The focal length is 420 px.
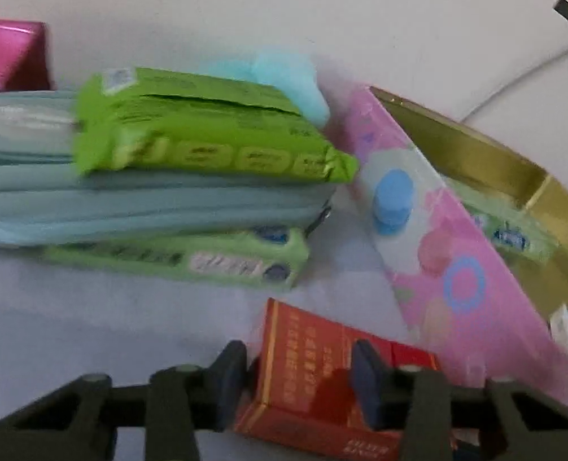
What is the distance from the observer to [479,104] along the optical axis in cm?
43.5

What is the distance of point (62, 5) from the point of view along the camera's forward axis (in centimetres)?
30.3

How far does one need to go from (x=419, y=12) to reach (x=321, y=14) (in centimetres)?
9.6

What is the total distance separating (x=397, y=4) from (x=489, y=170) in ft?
0.738

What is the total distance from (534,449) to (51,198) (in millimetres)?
182

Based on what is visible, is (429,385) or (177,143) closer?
(429,385)

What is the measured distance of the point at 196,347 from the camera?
16.4 centimetres

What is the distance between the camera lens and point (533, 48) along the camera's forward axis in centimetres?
39.4

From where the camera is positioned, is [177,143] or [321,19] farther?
[321,19]

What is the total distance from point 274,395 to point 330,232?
0.158m

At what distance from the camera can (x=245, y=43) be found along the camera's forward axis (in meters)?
0.362

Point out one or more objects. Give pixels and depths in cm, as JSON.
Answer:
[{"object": "teal pouch", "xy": [127, 207], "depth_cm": 17.4}, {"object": "pink box", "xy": [449, 275], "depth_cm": 21.5}, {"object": "pale grey tabletop", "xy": [26, 332], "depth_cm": 13.6}]

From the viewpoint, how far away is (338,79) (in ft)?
1.308

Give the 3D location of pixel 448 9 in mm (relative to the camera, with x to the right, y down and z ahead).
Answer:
(156, -218, 360)

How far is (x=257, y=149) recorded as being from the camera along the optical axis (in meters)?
0.188

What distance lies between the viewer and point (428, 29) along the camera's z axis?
37.2cm

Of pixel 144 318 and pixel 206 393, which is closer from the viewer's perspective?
pixel 206 393

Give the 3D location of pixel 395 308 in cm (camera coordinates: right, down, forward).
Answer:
(6.4, 4.5, 23.9)
